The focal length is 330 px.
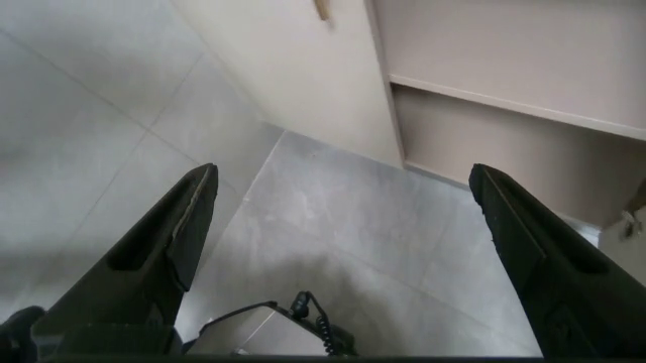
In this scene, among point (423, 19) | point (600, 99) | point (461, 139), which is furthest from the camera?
point (461, 139)

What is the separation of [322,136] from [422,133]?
0.237m

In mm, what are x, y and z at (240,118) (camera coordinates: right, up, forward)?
(-211, 161, 861)

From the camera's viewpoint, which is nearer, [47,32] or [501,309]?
[47,32]

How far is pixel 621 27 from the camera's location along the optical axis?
0.426 metres

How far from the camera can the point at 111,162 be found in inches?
25.27

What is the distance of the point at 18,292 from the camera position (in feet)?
1.979

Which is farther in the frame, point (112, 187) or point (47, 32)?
point (112, 187)

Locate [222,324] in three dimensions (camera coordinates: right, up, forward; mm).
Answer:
(-189, -275, 627)

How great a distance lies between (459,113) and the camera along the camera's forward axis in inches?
29.33

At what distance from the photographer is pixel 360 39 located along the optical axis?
1.407 feet

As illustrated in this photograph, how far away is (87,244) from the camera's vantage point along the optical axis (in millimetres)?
669

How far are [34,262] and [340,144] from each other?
65.5 cm

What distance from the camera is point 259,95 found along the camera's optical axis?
0.773m

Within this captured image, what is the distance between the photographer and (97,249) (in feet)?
2.265

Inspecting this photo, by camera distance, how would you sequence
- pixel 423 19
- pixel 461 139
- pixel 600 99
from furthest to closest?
pixel 461 139, pixel 423 19, pixel 600 99

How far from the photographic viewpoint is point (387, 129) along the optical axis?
62.6 cm

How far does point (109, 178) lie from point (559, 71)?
30.68 inches

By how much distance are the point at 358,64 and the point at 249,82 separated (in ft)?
1.066

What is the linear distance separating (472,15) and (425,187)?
0.424 m

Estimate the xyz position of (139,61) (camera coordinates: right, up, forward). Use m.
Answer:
(-0.336, 0.220, 0.607)

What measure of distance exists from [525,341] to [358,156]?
560 millimetres

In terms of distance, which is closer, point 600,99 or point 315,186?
point 600,99
